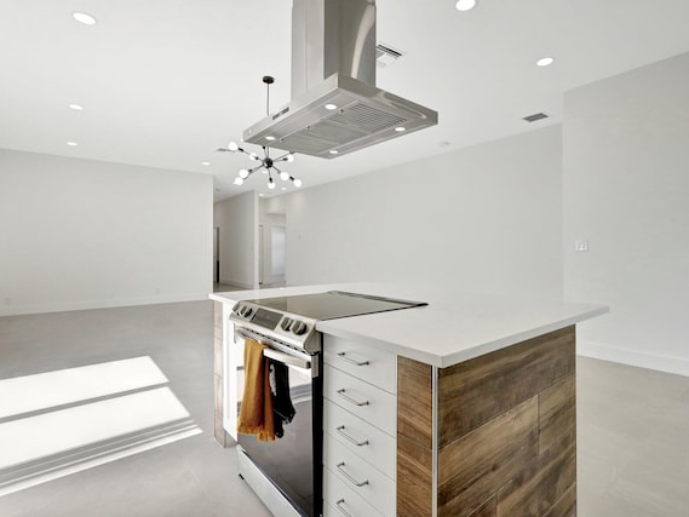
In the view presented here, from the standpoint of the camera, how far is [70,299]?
7158mm

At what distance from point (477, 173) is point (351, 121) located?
14.8 feet

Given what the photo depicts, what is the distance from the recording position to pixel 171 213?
821cm

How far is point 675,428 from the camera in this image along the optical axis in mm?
2282

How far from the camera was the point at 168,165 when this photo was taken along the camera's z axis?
769 centimetres

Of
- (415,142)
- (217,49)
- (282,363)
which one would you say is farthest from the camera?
(415,142)

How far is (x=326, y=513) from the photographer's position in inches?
52.9

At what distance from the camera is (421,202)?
686cm

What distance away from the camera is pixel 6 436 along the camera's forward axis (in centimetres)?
236

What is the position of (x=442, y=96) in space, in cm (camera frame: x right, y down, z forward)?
(111, -183, 401)

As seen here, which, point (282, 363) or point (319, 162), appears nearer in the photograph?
point (282, 363)

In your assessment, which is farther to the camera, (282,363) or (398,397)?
(282,363)

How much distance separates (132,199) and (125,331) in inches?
143

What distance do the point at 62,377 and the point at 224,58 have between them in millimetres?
3270

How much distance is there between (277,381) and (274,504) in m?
0.55

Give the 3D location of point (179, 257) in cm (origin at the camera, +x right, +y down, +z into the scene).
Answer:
(-373, -3, 832)

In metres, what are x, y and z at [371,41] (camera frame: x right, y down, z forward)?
(0.16, -1.25, 2.06)

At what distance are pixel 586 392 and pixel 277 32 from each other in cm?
384

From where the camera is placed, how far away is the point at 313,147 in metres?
2.36

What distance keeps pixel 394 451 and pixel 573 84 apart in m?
4.22

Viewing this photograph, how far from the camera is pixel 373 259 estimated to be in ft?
26.3

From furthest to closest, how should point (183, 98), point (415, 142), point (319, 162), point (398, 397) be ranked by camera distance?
1. point (319, 162)
2. point (415, 142)
3. point (183, 98)
4. point (398, 397)

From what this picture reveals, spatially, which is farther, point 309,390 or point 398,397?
point 309,390
